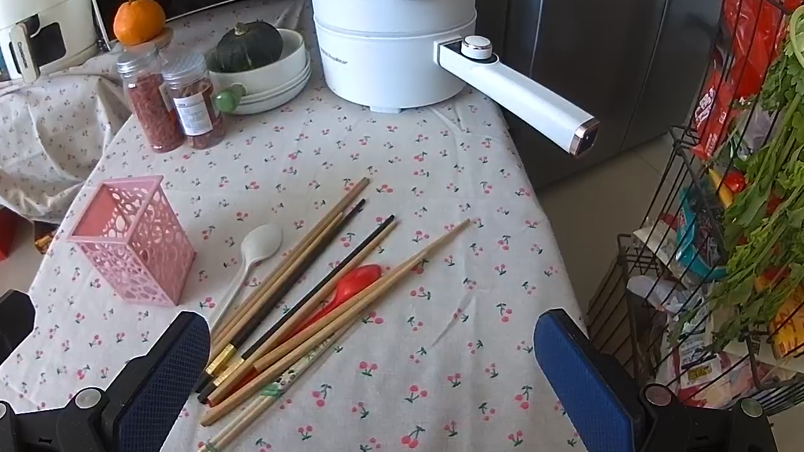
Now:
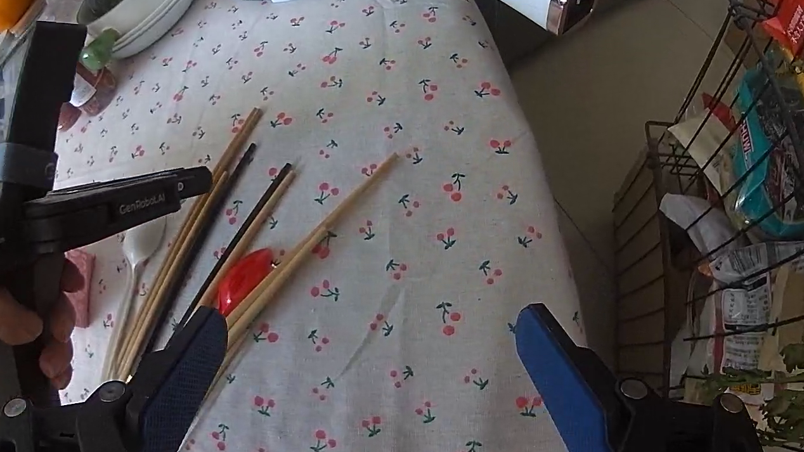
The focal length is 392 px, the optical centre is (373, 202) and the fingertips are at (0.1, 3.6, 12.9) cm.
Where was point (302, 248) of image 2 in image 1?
[405, 267]
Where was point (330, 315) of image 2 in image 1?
[424, 308]
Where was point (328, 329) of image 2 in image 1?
[423, 316]
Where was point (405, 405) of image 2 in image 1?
[477, 366]
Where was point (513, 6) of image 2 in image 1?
[550, 137]
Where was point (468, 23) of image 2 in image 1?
[510, 152]
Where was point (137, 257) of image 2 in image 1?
[253, 257]
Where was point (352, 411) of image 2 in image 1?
[439, 370]
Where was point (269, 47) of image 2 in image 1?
[371, 141]
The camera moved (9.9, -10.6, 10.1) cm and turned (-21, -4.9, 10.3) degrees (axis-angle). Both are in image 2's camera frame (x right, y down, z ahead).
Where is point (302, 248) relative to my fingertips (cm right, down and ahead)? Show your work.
Match in image 1: (405, 267)
Lens distortion: small
Without the rotation = (405, 267) rotated by (21, 4.9, -10.3) degrees = (438, 112)
Shift in x = 438 - 302 = 136 px
Pixels from centre = 438 - 373 = 65 px
Depth = (focal length × move right - pixels from centre × move ahead) / shift = (392 × 9.9 - 65 × 10.1) / 136 = (3880.8 - 656.5) / 136 = 3224.3 / 136 = 23.7 cm
Right of the camera ≈ -4.4 cm
Down from the camera ≈ 2.9 cm
From the fingertips = (right, down, depth) - fingertips = (-4.4, 2.9, 23.7) - (0.1, 3.6, 12.9) = (-4.5, -0.7, 10.8) cm
Is that point where the fingertips would close? no
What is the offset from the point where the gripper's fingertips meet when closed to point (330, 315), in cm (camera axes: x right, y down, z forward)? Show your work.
Match in image 1: (424, 308)
Lens distortion: small
Without the rotation = (424, 308) rotated by (21, 4.9, -10.3) degrees = (462, 149)
Shift in y = 149 - 315 = -166 px
Pixels from centre = 149 - 202 = -53 px
Depth = (focal length × move down - pixels from centre × move ahead) / shift = (392 × (-10.6) - (-53) × 10.1) / (-166) = (-4155.2 - (-535.3)) / (-166) = -3619.9 / (-166) = 21.8 cm
Right of the camera ≈ -2.5 cm
Down from the camera ≈ 6.5 cm
From the fingertips = (right, down, depth) - fingertips = (-2.5, 6.5, 21.8) - (0.1, 3.6, 12.9) = (-2.6, 2.9, 8.9) cm
Is that point where the fingertips would close? no
